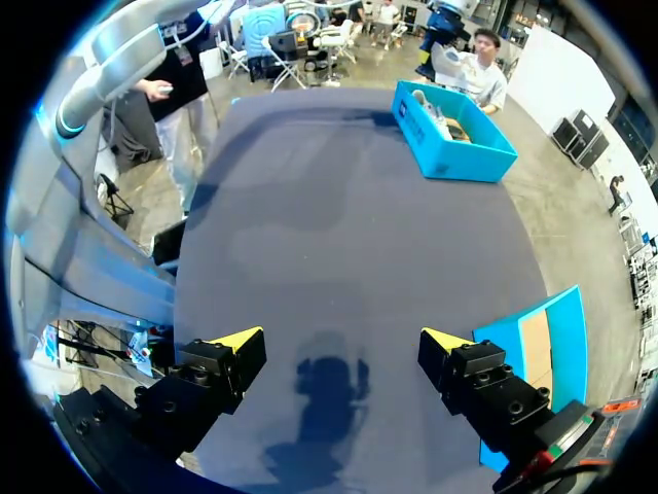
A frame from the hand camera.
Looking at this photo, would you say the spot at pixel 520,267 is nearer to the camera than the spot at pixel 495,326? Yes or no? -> No.
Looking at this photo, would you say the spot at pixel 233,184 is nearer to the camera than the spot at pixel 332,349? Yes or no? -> No.
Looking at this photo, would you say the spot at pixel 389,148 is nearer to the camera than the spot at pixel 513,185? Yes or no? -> Yes.
